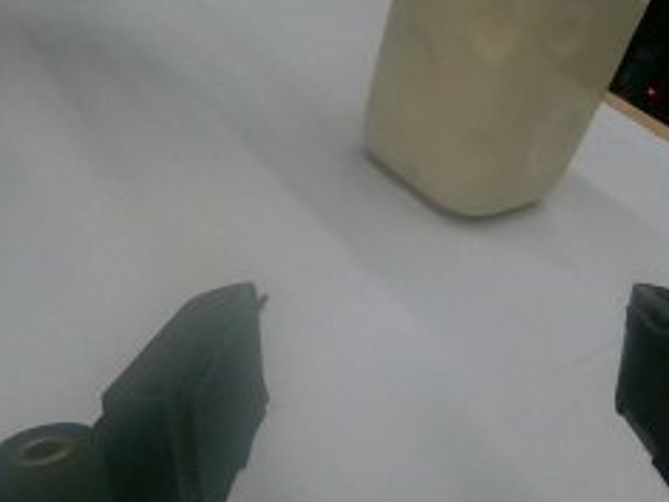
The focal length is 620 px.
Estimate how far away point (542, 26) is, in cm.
21.2
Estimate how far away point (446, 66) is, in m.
0.235
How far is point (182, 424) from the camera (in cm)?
7.0
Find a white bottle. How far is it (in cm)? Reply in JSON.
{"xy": [506, 43], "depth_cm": 21.7}
